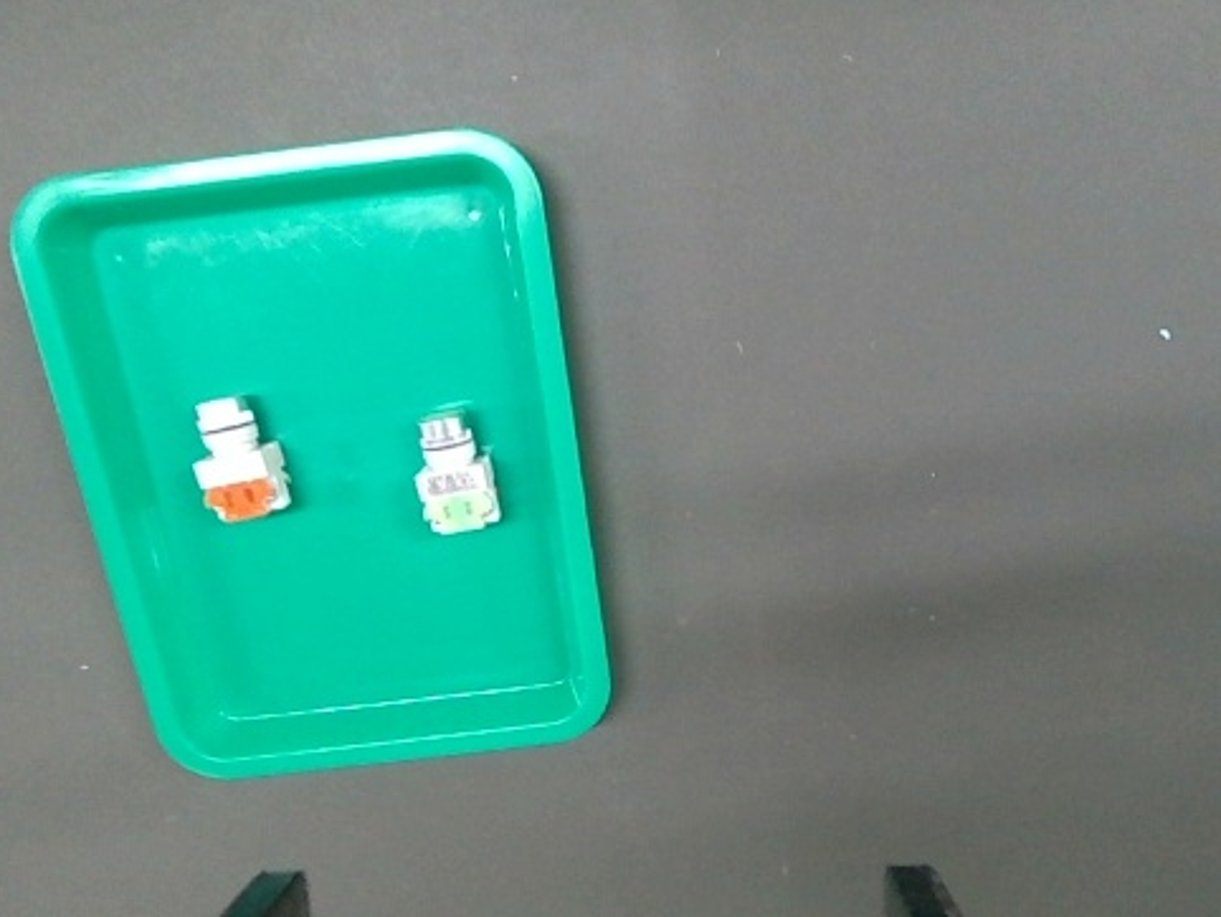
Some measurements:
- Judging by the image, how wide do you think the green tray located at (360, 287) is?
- 26.0cm.
